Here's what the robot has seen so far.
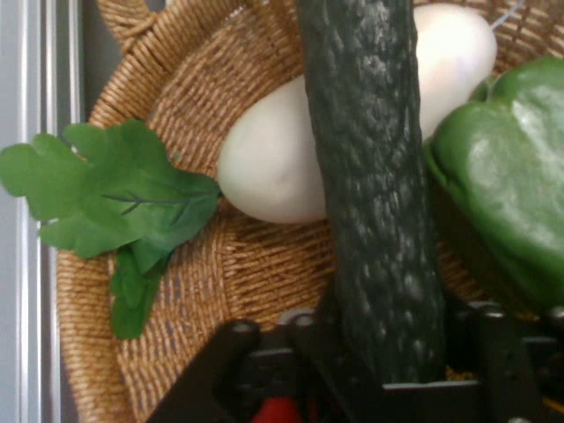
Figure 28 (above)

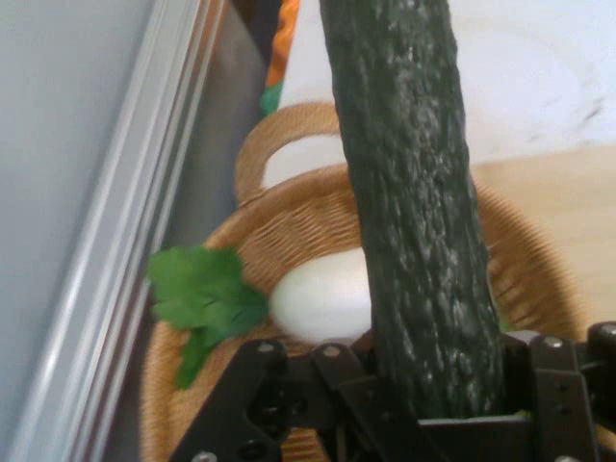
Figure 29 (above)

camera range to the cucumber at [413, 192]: 13 centimeters.
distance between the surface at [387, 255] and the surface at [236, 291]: 27 centimeters.
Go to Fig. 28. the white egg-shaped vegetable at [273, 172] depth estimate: 21 centimeters.
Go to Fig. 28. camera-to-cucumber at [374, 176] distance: 14 centimeters.
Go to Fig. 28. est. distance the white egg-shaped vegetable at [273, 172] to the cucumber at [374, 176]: 8 centimeters.
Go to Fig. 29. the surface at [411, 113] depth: 13 centimeters.
